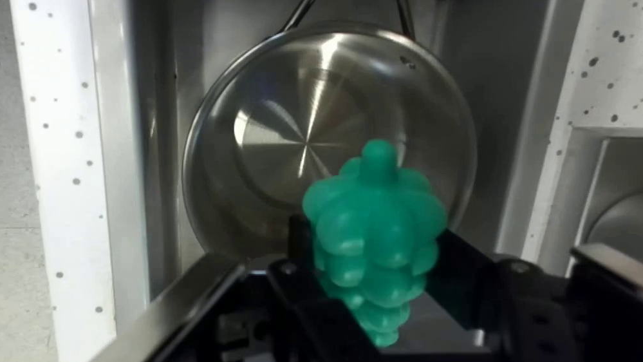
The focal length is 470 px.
estimated depth of point (41, 140) (centimetres): 17.4
estimated depth of the bright green lumpy grapes at (376, 228) (centimetres): 14.0
estimated depth of point (406, 276) (centimetres): 14.5
estimated depth of point (143, 145) (centimetres): 18.3
estimated depth of point (45, 342) (centimetres): 82.1
